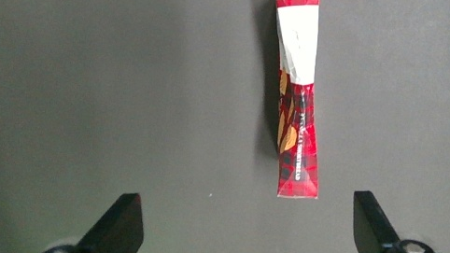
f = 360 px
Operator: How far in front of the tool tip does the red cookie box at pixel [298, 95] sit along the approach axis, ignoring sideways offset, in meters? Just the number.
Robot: 0.182
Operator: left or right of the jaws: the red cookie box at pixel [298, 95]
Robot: right
